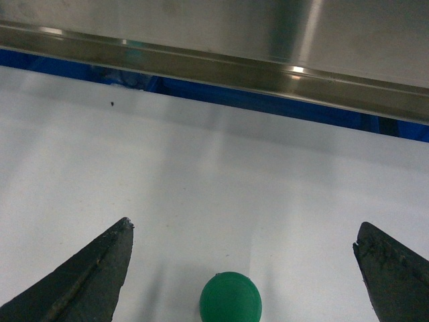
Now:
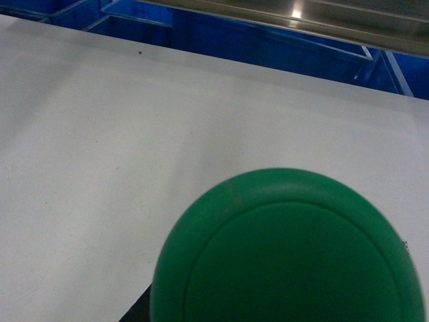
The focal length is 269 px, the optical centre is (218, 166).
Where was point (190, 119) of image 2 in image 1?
[169, 202]
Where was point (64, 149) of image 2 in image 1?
[24, 256]
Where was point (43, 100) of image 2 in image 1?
[2, 185]
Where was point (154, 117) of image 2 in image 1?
[126, 201]
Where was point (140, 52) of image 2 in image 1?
[112, 103]
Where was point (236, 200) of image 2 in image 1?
moved
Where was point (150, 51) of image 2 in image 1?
[124, 97]
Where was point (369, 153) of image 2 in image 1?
hidden
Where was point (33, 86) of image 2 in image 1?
out of view
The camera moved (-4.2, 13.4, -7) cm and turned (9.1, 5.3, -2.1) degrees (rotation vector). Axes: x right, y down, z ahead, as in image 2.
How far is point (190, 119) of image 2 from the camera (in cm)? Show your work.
Match in image 1: (169, 202)
Lens distortion: small
Without the rotation = (169, 202) rotated by (-9.1, -5.3, 2.1) degrees = (138, 246)
Disparity in y = 246 − 119 = 127 px
Pixels from centre = 246 − 166 = 80 px
Depth = (focal length × move down − pixels from centre × move ahead) / disparity = (269 × 13.4 − 80 × (-7)) / 127 = (3604.6 − (-560)) / 127 = 4164.6 / 127 = 32.8 cm
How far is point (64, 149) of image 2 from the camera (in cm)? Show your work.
Match in image 1: (24, 256)
Lens distortion: small
Without the rotation = (24, 256) rotated by (-9.1, -5.3, 2.1) degrees = (-38, 307)
Disparity in y = 307 − 149 = 158 px
Pixels from centre = 307 − 166 = 141 px
Depth = (focal length × move down − pixels from centre × move ahead) / disparity = (269 × 13.4 − 141 × (-7)) / 158 = (3604.6 − (-987)) / 158 = 4591.6 / 158 = 29.1 cm
